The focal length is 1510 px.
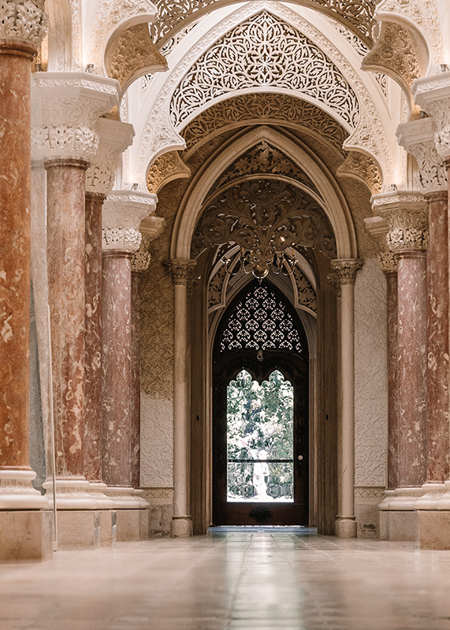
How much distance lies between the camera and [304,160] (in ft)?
78.7

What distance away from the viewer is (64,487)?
13.9m

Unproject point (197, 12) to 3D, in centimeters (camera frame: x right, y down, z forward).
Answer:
(-31, -333, 1654)

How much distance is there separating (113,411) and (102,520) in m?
3.77

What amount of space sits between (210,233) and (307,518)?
39.4 ft

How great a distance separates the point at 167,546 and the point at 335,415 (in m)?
8.43

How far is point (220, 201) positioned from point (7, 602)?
18.8m

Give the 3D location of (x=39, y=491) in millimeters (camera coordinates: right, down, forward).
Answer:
(-1318, 1246, 10869)

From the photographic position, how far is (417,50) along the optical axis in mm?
15000

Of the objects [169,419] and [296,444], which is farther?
[296,444]

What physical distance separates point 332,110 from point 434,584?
12998mm

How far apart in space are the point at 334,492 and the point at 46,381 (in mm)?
12288

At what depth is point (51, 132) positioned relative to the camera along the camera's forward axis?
14.6 metres

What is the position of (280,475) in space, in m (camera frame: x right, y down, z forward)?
(1.40, 3.99, 38.04)

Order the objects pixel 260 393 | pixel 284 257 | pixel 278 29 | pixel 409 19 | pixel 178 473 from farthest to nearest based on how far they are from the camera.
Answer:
pixel 260 393
pixel 284 257
pixel 178 473
pixel 278 29
pixel 409 19

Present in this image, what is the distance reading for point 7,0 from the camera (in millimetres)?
10616

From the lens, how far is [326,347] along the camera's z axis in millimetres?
25164

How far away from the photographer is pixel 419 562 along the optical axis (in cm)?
1097

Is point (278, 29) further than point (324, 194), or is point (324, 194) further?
point (324, 194)

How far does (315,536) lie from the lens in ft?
76.6

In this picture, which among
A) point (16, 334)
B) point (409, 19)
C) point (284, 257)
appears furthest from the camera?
point (284, 257)

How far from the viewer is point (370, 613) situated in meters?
5.87
